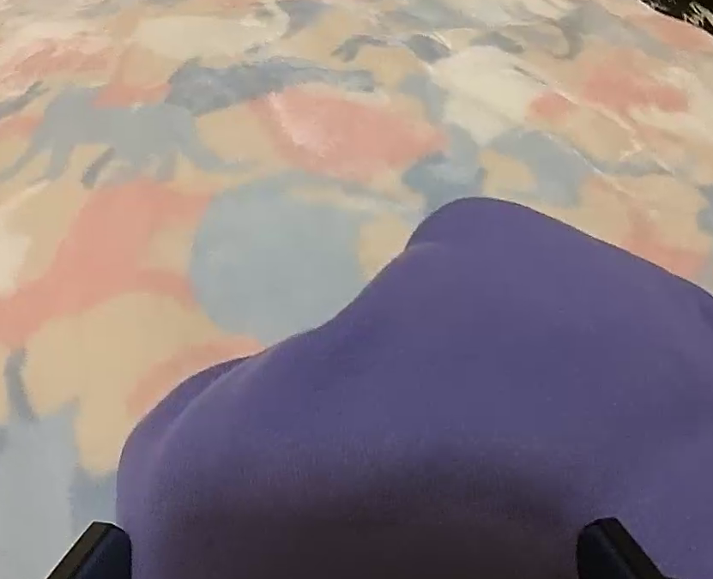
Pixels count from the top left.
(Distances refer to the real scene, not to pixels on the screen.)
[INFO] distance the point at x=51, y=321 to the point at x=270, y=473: 17 centimeters.
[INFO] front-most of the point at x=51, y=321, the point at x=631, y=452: The point at x=631, y=452.
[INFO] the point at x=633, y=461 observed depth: 12 centimeters.
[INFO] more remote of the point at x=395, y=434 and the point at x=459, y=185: The point at x=459, y=185.
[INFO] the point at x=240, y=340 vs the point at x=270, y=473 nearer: The point at x=270, y=473.
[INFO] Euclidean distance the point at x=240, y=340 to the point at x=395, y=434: 11 centimeters.
